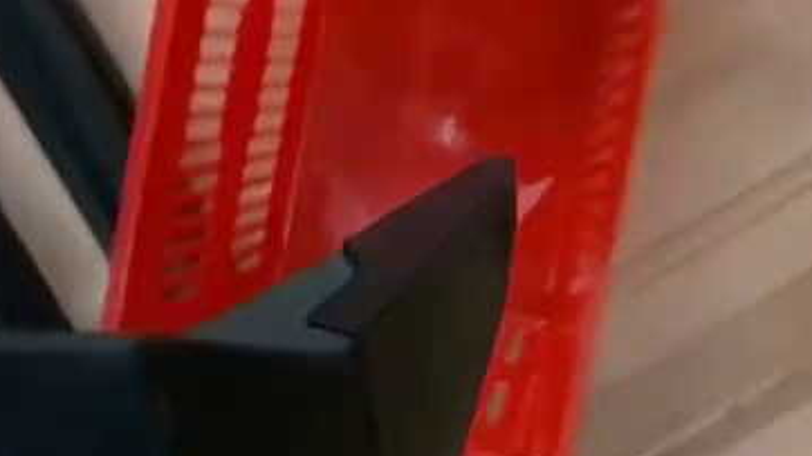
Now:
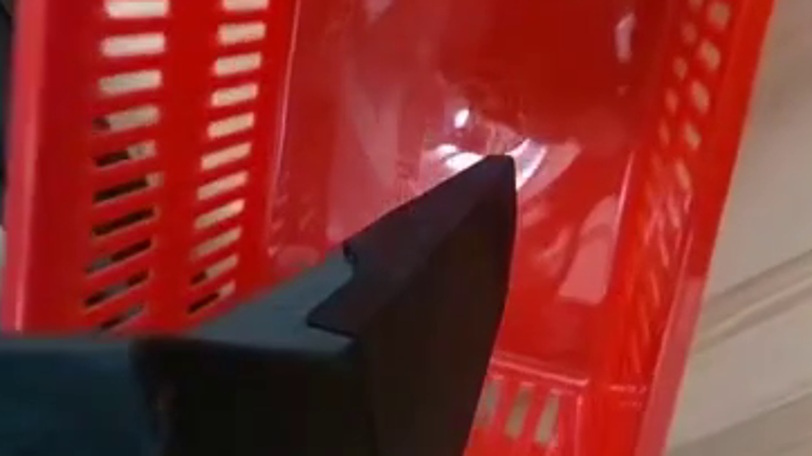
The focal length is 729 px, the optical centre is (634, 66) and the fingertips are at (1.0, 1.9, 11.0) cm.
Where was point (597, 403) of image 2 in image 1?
[552, 340]
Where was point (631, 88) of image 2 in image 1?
[566, 102]
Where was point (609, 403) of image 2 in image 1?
[562, 340]
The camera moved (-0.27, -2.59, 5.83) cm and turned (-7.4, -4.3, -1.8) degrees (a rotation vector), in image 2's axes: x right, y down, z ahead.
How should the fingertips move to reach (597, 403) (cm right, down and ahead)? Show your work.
Match in image 1: (552, 340)
Lens distortion: small
With the camera's turn undone = (552, 340) rotated by (7.4, 4.3, 1.8) degrees = (602, 234)
Shift in y = 234 - 403 = -169 px
Pixels from centre = 234 - 66 = 168 px
Depth = (focal length * move down - pixels from centre * move ahead) / shift = (729 * (-2.59) - 168 * 5.83) / (-169) = (-1888.11 - 979.44) / (-169) = -2867.55 / (-169) = 17.0 cm
Right of the camera = (x - centre x) * depth / focal length = (597 - 634) * 17.0 / 729 = -0.9 cm
Down from the camera = (y - centre y) * depth / focal length = (403 - 66) * 17.0 / 729 = 7.9 cm
Offset = (right, down, depth) - fingertips = (-0.9, 7.9, 17.0) - (1.0, 1.9, 11.0) = (-1.9, 6.0, 6.0) cm
Would the fingertips close on that exact spot? no
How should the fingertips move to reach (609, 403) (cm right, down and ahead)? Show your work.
Match in image 1: (562, 340)
Lens distortion: small
With the camera's turn undone = (562, 340) rotated by (7.4, 4.3, 1.8) degrees = (612, 234)
Shift in y = 234 - 403 = -169 px
Pixels from centre = 234 - 66 = 168 px
Depth = (focal length * move down - pixels from centre * move ahead) / shift = (729 * (-2.59) - 168 * 5.83) / (-169) = (-1888.11 - 979.44) / (-169) = -2867.55 / (-169) = 17.0 cm
Right of the camera = (x - centre x) * depth / focal length = (609 - 634) * 17.0 / 729 = -0.6 cm
Down from the camera = (y - centre y) * depth / focal length = (403 - 66) * 17.0 / 729 = 7.9 cm
Offset = (right, down, depth) - fingertips = (-0.6, 7.9, 17.0) - (1.0, 1.9, 11.0) = (-1.6, 6.0, 6.0) cm
Would the fingertips close on that exact spot? no
